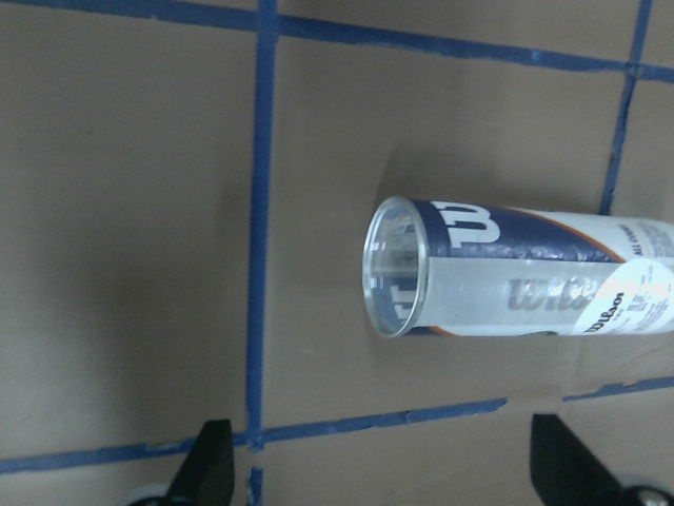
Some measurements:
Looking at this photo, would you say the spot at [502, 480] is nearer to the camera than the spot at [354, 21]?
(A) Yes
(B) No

B

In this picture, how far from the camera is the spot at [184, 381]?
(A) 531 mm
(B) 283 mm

B

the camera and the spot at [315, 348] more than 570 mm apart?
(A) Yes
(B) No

B

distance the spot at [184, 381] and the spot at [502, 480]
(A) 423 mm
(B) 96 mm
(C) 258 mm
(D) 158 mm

C

